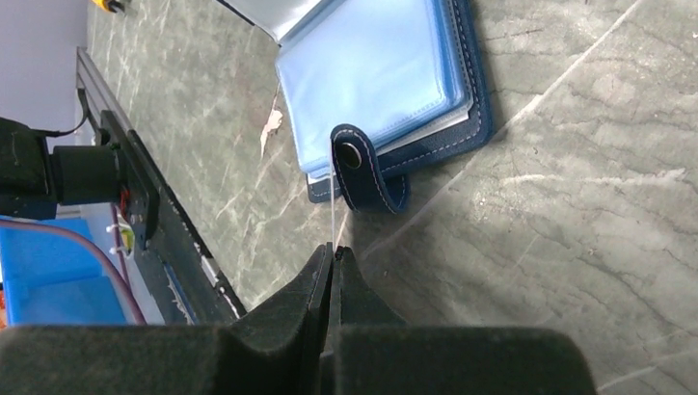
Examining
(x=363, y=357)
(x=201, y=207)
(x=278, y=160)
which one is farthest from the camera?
(x=201, y=207)

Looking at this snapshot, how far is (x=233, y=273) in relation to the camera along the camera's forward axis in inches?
11.42

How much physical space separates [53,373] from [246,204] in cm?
24.0

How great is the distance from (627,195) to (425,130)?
6.3 centimetres

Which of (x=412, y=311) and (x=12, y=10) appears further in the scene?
(x=12, y=10)

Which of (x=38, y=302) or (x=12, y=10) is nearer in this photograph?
(x=38, y=302)

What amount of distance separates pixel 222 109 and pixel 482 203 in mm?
202

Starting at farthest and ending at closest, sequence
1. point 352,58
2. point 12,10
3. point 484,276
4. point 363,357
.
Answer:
point 12,10
point 352,58
point 484,276
point 363,357

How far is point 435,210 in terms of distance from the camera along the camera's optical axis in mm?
155

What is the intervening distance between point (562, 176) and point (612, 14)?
4.4 centimetres

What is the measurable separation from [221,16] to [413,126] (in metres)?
0.19

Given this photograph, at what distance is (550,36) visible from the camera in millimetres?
119

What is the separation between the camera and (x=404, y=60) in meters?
0.14

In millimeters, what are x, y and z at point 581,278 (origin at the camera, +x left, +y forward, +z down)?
(-66, 118, 23)

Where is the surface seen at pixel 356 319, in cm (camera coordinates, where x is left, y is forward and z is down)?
(-0.1, 8.1, 2.4)

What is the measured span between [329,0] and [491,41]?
71mm

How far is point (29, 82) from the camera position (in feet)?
2.03

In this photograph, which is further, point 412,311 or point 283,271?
point 283,271

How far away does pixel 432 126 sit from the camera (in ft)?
0.46

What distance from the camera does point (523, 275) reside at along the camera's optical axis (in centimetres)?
13.1

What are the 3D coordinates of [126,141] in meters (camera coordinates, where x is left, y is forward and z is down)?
(0.244, 0.458, -0.062)

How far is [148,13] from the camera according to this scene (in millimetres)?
380

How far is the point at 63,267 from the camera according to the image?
0.57m
